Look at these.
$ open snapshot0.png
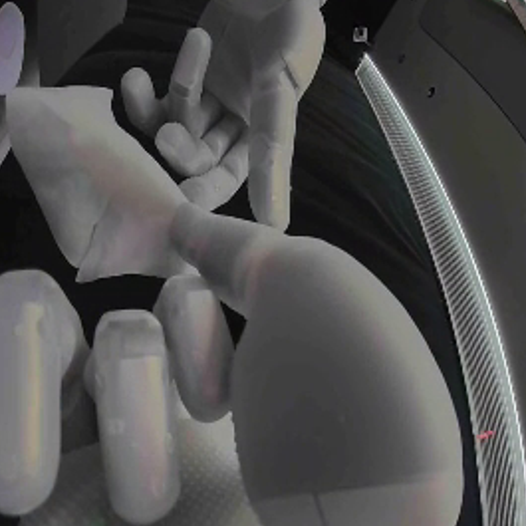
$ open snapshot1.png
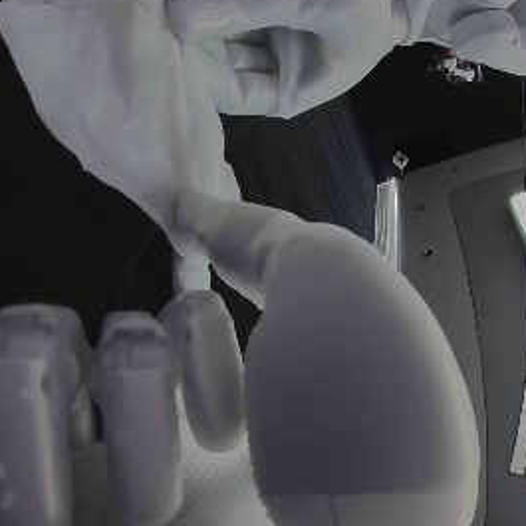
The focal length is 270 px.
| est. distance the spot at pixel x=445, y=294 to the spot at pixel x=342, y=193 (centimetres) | 94 |
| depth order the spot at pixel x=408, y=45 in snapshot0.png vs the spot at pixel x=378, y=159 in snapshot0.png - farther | spot at pixel x=408, y=45 in snapshot0.png |
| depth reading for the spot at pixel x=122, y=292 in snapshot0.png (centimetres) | 52 |
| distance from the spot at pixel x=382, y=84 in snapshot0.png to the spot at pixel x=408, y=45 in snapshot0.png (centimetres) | 40 |
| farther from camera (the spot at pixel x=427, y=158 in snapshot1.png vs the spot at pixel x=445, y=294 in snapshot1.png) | spot at pixel x=427, y=158 in snapshot1.png |
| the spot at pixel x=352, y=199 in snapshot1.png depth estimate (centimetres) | 193 |
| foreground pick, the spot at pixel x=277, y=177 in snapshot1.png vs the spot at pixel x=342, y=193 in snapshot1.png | spot at pixel x=277, y=177 in snapshot1.png |
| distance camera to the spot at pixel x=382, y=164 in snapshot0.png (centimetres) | 158 |
